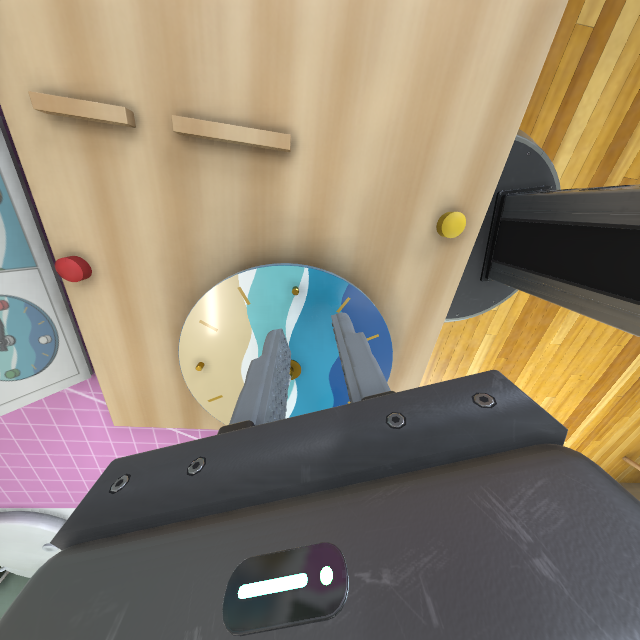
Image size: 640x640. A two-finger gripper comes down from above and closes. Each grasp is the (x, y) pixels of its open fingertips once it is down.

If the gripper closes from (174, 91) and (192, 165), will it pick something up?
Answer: Yes

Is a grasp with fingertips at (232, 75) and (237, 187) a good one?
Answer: Yes

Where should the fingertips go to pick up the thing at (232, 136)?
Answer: [[235, 104], [236, 165]]

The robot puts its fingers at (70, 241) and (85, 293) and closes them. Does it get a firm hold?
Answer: Yes

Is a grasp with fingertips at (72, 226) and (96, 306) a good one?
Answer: Yes

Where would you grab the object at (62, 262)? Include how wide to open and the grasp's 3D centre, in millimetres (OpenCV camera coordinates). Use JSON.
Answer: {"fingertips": [[57, 242], [93, 292]], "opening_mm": 39, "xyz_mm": [-183, -39, 177]}

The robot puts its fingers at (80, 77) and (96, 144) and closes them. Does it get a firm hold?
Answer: Yes

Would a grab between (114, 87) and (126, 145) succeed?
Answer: Yes

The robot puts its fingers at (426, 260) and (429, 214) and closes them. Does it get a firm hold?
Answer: No

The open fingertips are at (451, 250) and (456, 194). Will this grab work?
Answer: Yes

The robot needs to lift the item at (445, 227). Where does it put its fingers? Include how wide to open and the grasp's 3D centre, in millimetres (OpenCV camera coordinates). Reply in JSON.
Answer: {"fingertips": [[440, 250], [458, 195]], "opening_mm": 39, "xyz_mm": [98, -72, 178]}

